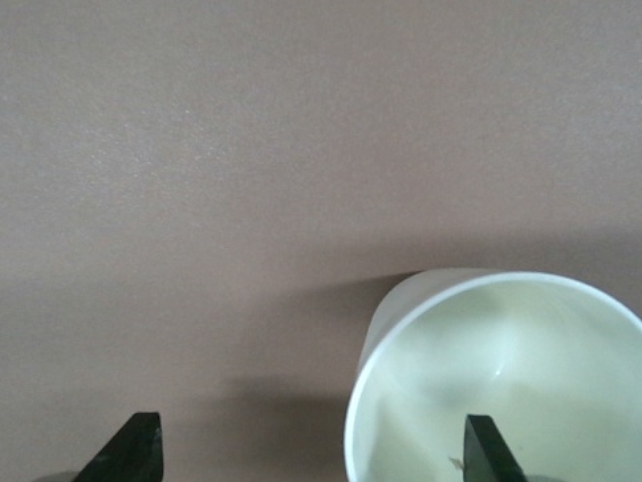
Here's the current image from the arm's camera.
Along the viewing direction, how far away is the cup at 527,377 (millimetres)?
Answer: approx. 179 mm
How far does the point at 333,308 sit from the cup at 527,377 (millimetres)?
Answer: approx. 74 mm
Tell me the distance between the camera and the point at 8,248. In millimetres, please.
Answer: approx. 199 mm
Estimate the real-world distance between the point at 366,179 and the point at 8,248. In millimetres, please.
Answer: approx. 138 mm
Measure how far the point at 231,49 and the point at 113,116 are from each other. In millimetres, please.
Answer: approx. 50 mm
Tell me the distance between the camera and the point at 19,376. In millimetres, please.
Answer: approx. 202 mm
